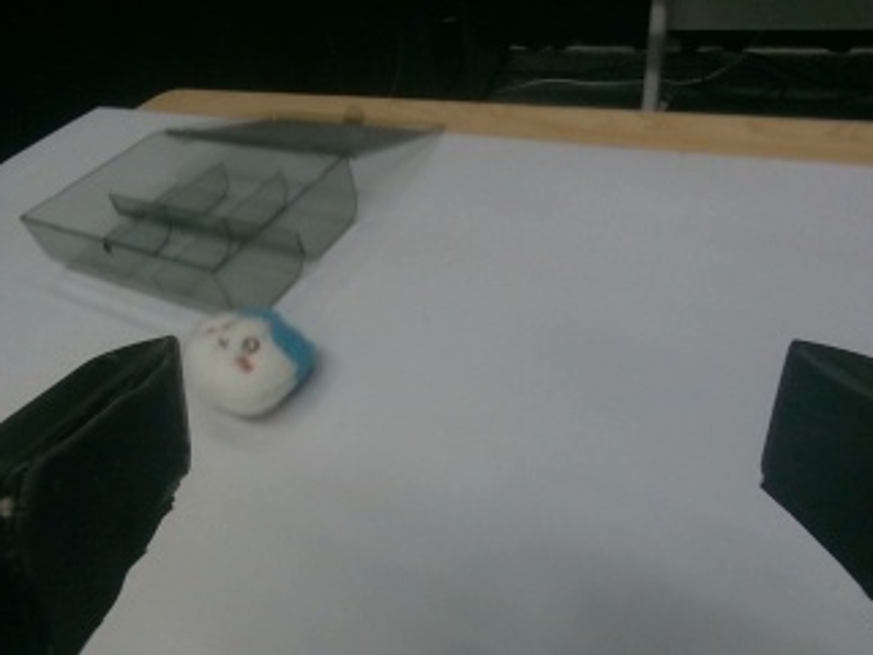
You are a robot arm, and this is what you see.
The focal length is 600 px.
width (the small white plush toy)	5 cm
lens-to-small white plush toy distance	27 cm
